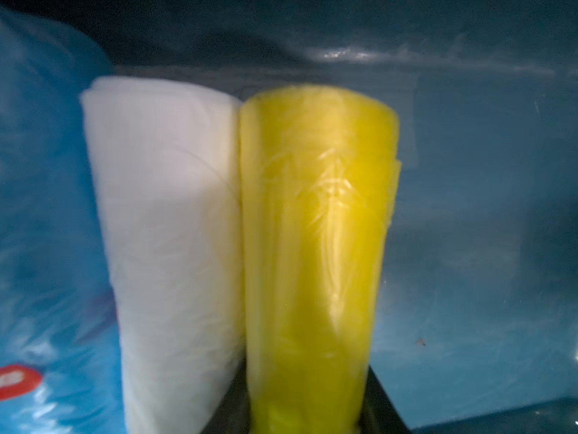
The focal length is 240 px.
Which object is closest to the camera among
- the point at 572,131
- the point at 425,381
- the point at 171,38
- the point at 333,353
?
the point at 333,353

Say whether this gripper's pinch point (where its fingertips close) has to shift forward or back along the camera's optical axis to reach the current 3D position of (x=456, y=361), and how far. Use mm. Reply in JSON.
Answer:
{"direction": "forward", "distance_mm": 41}

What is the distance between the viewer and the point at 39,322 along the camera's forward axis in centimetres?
6.6

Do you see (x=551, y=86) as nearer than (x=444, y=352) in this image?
Yes

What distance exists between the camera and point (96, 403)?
76 mm

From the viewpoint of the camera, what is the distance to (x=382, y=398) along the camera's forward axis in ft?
0.21

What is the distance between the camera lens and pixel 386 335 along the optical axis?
125mm

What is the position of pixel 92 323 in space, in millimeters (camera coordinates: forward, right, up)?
(72, -55, -28)

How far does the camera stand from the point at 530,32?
0.09 m

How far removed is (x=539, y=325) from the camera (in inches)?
5.38

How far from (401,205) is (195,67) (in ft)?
0.32

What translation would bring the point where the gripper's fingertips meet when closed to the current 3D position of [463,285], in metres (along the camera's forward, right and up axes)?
(0.028, 0.087, 0.016)

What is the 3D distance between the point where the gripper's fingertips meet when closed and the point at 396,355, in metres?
0.07

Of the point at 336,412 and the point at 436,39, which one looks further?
the point at 436,39

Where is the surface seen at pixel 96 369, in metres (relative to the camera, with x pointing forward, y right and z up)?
(0.074, -0.056, -0.042)

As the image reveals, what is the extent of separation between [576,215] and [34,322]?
22.7 centimetres

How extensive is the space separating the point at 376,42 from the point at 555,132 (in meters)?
0.10

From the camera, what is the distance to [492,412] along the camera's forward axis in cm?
15.0

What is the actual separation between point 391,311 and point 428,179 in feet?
0.21

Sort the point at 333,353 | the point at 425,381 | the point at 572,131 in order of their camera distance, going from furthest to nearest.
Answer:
the point at 425,381
the point at 572,131
the point at 333,353

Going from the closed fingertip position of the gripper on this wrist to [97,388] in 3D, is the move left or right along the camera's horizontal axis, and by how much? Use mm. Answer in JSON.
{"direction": "left", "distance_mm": 62}

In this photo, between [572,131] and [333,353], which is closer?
[333,353]

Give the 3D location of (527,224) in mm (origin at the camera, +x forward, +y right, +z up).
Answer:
(119, 124, -4)

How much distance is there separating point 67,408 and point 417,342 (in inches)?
5.70

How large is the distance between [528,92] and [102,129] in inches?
6.31

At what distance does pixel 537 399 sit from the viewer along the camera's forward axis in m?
0.15

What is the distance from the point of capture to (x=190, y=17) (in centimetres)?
8.3
